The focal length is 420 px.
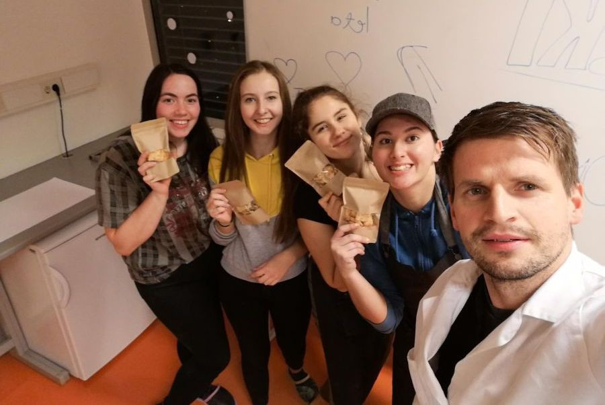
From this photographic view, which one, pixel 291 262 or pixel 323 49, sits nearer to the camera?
pixel 291 262

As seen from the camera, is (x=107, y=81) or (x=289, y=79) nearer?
(x=289, y=79)

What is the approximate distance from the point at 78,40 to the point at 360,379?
2.03 metres

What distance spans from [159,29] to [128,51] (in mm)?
209

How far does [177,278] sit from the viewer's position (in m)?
1.49

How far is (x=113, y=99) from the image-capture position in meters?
2.34

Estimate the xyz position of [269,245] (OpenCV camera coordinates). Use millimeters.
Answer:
(-116, 148, 1477)

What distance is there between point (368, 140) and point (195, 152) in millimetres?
599

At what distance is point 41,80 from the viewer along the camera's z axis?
77.0 inches

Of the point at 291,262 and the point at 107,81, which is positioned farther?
the point at 107,81

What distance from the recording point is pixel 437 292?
100 centimetres

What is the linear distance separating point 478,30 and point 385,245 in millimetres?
787

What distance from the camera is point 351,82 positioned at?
174 cm

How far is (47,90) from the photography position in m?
1.99

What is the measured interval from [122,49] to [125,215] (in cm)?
138

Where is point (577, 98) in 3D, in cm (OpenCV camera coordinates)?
(87, -33, 134)

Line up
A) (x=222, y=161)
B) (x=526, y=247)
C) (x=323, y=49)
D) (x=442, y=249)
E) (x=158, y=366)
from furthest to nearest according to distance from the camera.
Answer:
1. (x=158, y=366)
2. (x=323, y=49)
3. (x=222, y=161)
4. (x=442, y=249)
5. (x=526, y=247)

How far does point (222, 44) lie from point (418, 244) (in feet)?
4.75

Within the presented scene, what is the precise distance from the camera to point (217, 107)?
7.55ft

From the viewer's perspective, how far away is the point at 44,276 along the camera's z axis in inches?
66.8

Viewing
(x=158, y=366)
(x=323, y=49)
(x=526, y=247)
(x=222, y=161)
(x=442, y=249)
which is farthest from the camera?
(x=158, y=366)

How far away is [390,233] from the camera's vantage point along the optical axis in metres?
1.25

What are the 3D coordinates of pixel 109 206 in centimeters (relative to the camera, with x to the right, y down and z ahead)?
(-58, 1, 128)
